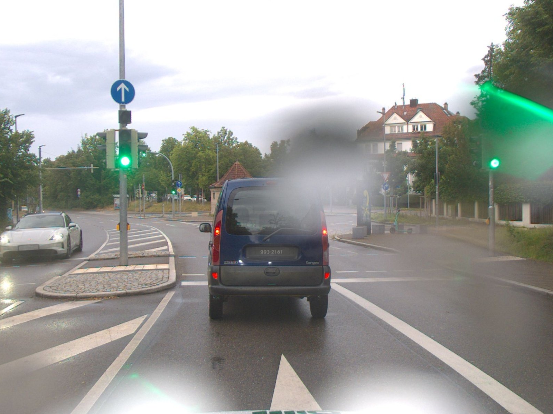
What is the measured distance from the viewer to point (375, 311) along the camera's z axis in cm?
798

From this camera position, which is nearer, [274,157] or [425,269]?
[425,269]

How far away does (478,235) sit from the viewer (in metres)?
19.6

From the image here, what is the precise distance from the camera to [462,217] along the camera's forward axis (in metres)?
45.5

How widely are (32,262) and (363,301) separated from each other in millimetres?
11502

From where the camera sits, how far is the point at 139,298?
9.01 metres

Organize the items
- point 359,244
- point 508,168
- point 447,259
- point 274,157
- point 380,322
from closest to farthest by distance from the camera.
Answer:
1. point 380,322
2. point 447,259
3. point 359,244
4. point 508,168
5. point 274,157

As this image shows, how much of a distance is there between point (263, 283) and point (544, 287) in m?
5.55

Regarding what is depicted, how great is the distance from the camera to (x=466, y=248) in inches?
678

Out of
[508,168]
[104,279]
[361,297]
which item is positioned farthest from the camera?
[508,168]

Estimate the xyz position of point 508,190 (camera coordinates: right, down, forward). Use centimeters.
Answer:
(1567, -107, 3796)

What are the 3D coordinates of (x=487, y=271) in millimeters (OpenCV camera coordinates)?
(4491, 1307, 11947)

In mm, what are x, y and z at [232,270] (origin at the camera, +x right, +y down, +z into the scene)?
(-545, 753, 6953)

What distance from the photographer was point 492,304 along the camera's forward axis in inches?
340

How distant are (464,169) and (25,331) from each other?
1487 inches

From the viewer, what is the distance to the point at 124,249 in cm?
1973

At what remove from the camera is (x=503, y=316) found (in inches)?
306

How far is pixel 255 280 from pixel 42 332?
2.72 m

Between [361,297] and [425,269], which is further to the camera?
[425,269]

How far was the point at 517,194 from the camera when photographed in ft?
123

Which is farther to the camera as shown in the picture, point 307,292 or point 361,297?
point 361,297

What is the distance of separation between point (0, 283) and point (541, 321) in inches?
410

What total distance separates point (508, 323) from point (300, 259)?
283 cm
